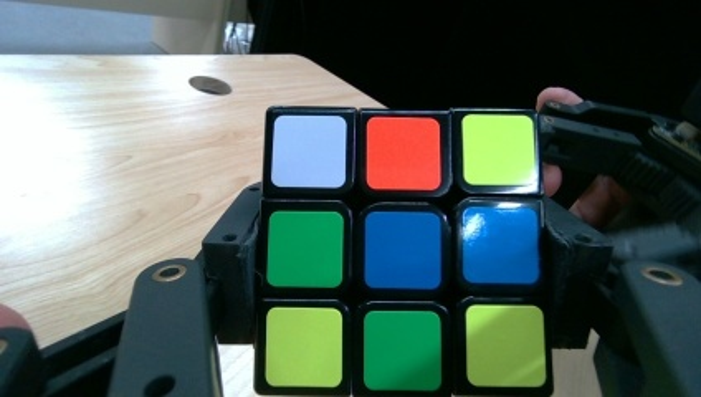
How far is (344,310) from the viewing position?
0.244ft

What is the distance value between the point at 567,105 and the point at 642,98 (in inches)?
39.86

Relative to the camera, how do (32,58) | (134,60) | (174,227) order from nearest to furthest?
1. (174,227)
2. (32,58)
3. (134,60)

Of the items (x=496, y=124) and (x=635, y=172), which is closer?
(x=496, y=124)

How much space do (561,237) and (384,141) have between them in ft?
0.131

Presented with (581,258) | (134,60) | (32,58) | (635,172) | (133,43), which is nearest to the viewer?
(581,258)

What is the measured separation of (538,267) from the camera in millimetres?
73

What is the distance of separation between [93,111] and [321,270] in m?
0.333

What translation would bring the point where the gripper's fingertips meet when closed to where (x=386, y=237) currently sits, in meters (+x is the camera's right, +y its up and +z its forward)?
(-0.002, -0.001, -0.037)

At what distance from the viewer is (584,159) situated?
16.7 centimetres

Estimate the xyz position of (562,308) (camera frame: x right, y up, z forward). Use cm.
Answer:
(4.2, -2.2, 7.0)

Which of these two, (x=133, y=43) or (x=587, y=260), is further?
(x=133, y=43)

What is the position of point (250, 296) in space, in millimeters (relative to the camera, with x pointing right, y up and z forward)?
(-20, -20, 74)

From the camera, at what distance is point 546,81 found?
102.0 centimetres

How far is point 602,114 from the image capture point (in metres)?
0.177

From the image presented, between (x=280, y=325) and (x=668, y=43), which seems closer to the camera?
(x=280, y=325)

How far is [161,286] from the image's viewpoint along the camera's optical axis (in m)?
0.066

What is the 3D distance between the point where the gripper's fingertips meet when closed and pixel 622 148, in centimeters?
13.0

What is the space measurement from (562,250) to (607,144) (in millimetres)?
128

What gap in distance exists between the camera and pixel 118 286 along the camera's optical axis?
19.7 cm

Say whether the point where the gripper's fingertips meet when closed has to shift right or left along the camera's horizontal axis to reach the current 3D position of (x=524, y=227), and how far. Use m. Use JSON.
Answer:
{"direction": "right", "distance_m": 0.027}

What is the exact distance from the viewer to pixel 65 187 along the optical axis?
9.31 inches

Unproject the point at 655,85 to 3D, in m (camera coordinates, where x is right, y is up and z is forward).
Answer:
(0.776, 0.288, 0.905)

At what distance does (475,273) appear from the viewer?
2.91 inches

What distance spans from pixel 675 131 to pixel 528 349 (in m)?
0.166

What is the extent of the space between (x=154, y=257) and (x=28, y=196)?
88 millimetres

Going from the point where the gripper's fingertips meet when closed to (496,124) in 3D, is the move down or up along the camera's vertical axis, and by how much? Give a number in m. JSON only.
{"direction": "up", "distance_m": 0.024}
